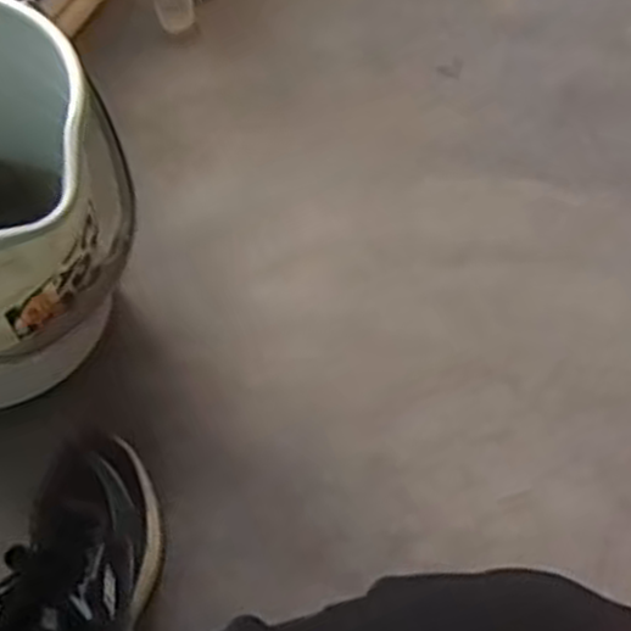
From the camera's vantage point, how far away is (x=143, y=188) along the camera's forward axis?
101.8 cm

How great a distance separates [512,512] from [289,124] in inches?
19.00

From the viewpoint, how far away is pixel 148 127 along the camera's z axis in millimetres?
1072

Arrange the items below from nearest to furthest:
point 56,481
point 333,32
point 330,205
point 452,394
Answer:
point 56,481
point 452,394
point 330,205
point 333,32

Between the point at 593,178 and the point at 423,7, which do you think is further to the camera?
the point at 423,7

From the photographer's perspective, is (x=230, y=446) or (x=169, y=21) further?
(x=169, y=21)

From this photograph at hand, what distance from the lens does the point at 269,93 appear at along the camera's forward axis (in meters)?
1.060

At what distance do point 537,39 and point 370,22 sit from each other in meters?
0.195

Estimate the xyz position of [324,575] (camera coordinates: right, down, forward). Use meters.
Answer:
(0.007, 0.207, 0.774)

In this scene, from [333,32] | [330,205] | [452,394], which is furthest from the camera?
[333,32]

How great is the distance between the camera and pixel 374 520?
0.797 meters

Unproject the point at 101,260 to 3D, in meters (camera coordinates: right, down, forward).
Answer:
(-0.184, -0.048, 0.819)

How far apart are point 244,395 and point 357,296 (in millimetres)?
145

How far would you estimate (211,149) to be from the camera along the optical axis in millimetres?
1035

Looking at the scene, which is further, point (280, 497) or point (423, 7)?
point (423, 7)

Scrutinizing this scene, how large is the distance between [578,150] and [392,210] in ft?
0.705

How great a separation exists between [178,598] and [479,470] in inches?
10.50

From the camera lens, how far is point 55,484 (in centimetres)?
77.0

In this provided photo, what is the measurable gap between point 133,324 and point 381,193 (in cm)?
28.5

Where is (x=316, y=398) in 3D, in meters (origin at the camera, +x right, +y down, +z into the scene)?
(0.000, 0.075, 0.868)

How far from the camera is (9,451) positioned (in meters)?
0.918

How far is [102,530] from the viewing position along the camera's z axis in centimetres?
76.0

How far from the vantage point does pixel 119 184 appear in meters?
0.828
